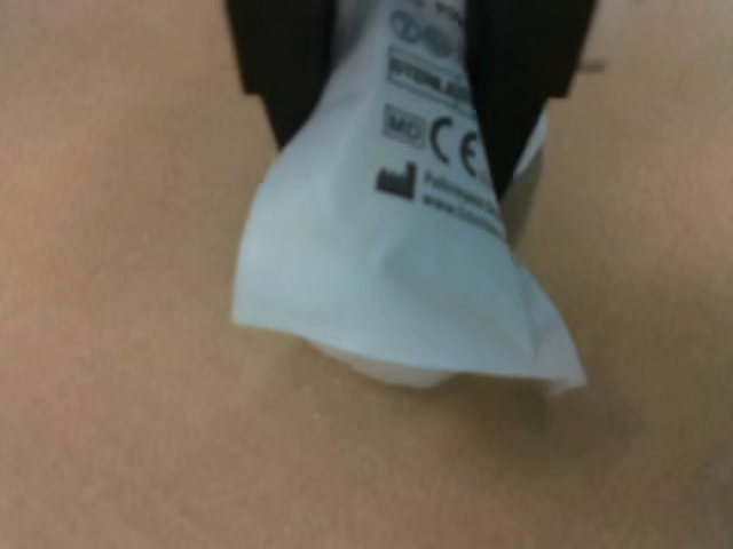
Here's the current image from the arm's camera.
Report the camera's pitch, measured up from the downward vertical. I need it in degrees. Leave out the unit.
27
